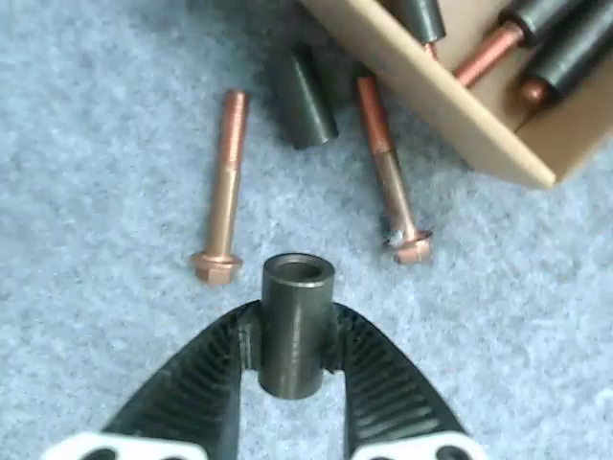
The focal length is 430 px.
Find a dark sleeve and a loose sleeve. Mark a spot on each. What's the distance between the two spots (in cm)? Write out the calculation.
Dark sleeve: at (296, 287), depth ≈ 10.5 cm
Loose sleeve: at (304, 97), depth ≈ 15.2 cm
Offset across the image ≈ 6.1 cm
Depth offset = 15.2 − 10.5 = 4.7 cm
Straight-line distance = √(offset across the image² + depth offset²) = √(6.1² + 4.7²) = 7.7 cm
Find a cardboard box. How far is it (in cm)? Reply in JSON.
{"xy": [450, 91], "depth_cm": 11.8}
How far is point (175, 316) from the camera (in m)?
0.19
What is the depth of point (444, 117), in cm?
13.9
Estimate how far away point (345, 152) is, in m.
0.17
